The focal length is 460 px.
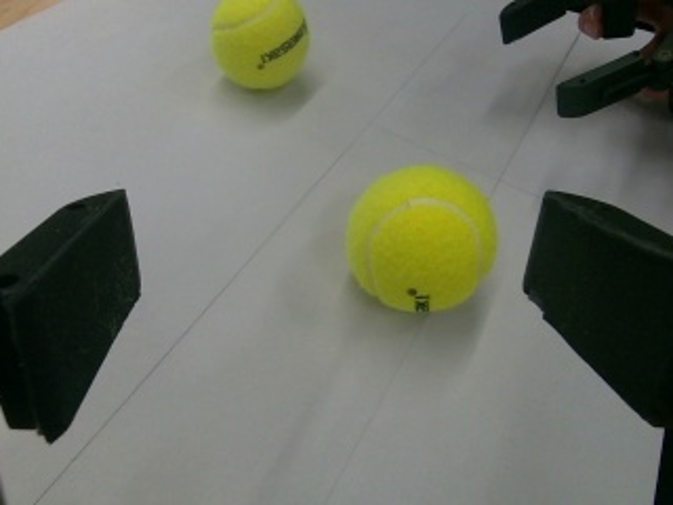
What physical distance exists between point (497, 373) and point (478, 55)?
10.89 inches

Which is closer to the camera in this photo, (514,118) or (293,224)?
(293,224)

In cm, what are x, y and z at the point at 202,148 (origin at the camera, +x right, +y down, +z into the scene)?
(-8.5, -6.6, 28.3)

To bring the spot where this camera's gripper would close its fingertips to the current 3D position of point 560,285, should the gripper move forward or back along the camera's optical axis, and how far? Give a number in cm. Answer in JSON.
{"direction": "back", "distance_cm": 1.7}

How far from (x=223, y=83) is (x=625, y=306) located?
311 mm

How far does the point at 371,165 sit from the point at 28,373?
0.248m

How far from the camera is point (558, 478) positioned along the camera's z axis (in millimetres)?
189

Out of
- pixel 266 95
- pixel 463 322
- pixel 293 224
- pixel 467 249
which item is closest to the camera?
pixel 467 249

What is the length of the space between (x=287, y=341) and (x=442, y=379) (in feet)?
0.237

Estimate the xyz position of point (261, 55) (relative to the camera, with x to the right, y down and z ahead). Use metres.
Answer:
(-0.047, -0.123, 0.283)

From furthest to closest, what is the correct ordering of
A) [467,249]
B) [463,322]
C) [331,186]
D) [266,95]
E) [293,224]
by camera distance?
[266,95] → [331,186] → [293,224] → [463,322] → [467,249]

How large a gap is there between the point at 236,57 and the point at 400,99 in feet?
0.397

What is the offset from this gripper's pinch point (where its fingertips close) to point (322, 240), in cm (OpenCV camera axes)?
(-0.4, -0.2, 14.1)

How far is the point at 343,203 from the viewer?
0.877 ft

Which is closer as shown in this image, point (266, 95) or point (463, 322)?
point (463, 322)

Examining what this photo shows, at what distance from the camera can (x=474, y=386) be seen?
209 mm

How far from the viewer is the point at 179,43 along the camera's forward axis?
353 millimetres

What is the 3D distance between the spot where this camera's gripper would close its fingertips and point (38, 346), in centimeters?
6.3

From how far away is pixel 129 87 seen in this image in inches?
12.34

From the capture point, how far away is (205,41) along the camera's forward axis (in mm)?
358

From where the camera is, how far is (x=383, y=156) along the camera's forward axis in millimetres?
295

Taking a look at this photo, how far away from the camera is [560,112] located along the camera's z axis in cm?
26.3

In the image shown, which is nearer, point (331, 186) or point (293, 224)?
point (293, 224)

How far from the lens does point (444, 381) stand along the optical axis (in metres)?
0.208

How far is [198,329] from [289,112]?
0.171 metres

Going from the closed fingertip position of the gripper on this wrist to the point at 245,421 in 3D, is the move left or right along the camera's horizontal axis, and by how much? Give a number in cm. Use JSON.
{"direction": "left", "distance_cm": 3.5}

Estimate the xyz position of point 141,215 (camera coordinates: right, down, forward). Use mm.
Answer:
(-108, -20, 246)
